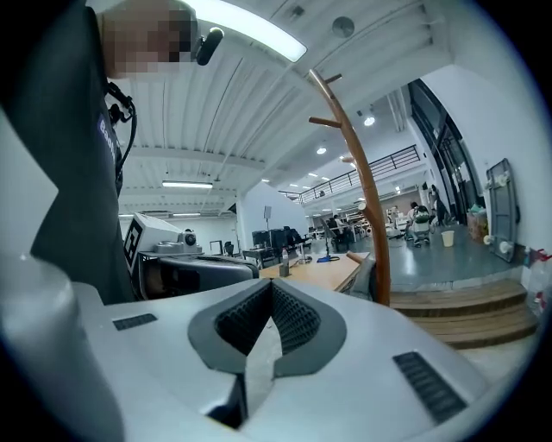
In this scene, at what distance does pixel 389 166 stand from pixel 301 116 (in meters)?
5.111

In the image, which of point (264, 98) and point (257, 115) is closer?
point (264, 98)

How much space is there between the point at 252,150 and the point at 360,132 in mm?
4684

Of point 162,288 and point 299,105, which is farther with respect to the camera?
point 299,105

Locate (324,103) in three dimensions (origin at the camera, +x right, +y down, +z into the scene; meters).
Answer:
(0.734, -1.714, 1.506)

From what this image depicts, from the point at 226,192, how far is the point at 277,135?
2.870 metres

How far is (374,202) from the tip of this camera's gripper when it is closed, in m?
0.280

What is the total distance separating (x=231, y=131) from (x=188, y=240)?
2400 millimetres

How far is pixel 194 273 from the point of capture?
3.62 inches

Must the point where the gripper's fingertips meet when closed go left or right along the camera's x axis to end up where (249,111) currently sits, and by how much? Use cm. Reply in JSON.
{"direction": "left", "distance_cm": 37.3}

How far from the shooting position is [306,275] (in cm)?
109.9

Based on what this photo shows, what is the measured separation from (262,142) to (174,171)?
7.392 ft

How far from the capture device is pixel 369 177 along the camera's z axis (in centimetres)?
25.2

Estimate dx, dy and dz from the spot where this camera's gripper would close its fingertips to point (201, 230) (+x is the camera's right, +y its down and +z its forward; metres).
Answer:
(-2.986, 0.475, 4.733)

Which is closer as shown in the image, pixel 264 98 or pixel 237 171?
pixel 264 98

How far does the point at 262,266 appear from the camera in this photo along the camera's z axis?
282.4 centimetres

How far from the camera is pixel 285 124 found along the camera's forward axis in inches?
77.51

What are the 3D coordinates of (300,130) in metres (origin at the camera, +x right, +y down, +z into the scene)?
(0.449, -1.565, 2.070)

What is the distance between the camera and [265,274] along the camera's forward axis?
141.2 cm

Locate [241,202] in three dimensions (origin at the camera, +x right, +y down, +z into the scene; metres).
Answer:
(-1.174, -0.526, 4.337)

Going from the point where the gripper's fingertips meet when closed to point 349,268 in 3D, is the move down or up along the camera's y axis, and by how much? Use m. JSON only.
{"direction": "down", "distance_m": 0.387}

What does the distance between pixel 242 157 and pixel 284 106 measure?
1496mm

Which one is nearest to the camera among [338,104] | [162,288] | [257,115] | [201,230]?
[162,288]

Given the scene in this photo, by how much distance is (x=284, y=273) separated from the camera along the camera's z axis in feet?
3.933

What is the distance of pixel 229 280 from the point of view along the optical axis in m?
0.095

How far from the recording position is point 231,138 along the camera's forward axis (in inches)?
82.46

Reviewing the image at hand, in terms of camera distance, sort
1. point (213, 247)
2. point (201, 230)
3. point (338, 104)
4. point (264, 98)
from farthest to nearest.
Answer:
1. point (201, 230)
2. point (213, 247)
3. point (264, 98)
4. point (338, 104)
